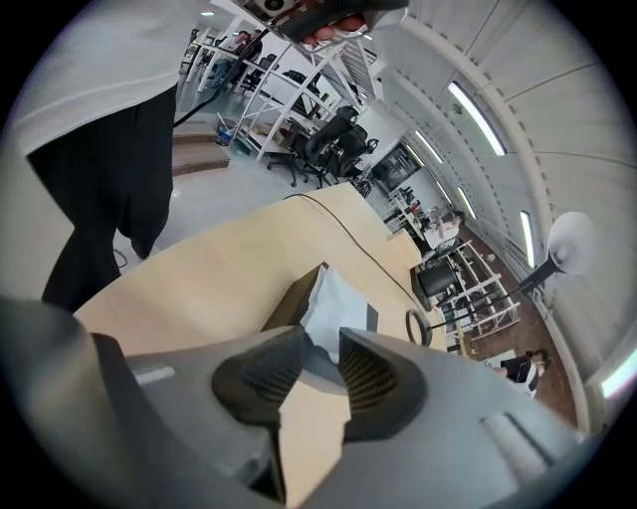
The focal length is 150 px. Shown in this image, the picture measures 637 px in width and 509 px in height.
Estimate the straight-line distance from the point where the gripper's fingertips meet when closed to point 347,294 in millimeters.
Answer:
70

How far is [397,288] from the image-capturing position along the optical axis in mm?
469

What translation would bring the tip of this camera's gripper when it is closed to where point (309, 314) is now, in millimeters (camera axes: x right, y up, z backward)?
(-3, -4, -25)

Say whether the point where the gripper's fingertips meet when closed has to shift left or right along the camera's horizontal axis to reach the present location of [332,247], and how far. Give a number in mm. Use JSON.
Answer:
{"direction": "right", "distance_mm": 38}

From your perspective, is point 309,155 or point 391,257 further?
point 309,155

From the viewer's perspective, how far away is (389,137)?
4151 millimetres

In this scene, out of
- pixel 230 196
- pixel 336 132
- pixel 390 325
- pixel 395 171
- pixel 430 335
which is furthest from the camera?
pixel 395 171

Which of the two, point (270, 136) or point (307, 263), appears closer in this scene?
point (307, 263)

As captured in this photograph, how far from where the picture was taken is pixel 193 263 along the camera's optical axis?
14.1cm

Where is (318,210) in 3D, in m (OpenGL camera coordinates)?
(-0.004, 0.111, -0.382)

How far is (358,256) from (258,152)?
1978 millimetres

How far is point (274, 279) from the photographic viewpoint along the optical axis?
0.668ft

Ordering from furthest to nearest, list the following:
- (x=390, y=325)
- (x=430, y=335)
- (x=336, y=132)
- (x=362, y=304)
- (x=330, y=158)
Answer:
(x=330, y=158) > (x=336, y=132) > (x=430, y=335) > (x=390, y=325) > (x=362, y=304)

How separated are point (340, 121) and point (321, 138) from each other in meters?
0.286

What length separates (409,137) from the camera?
3.924m

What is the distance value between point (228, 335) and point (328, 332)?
0.344ft

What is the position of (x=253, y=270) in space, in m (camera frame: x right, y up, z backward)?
(-0.088, -0.024, -0.189)

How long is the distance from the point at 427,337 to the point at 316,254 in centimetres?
49.9

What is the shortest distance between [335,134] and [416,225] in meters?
2.011

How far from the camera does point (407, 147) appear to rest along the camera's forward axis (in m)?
4.070

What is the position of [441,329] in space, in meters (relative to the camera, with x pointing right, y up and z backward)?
(0.662, -0.418, -0.628)

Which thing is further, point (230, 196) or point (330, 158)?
point (330, 158)

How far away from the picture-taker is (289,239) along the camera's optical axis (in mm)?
263

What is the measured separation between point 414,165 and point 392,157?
80.0 centimetres

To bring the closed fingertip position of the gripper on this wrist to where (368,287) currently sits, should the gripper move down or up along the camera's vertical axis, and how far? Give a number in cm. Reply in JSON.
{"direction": "down", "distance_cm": 3.3}

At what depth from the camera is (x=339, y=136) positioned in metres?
1.526

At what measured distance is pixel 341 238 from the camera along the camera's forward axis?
389 mm
